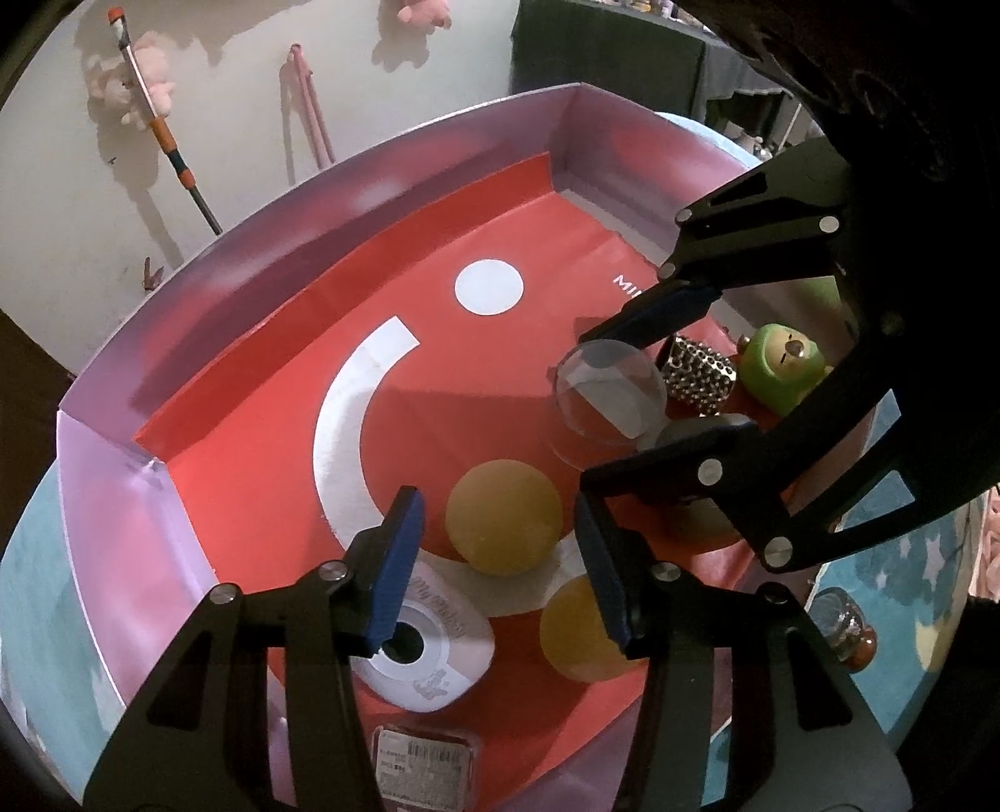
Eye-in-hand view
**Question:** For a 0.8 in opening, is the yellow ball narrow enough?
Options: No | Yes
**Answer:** No

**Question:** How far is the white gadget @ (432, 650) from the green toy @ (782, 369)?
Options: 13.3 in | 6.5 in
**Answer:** 6.5 in

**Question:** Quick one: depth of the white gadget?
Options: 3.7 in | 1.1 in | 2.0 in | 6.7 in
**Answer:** 3.7 in

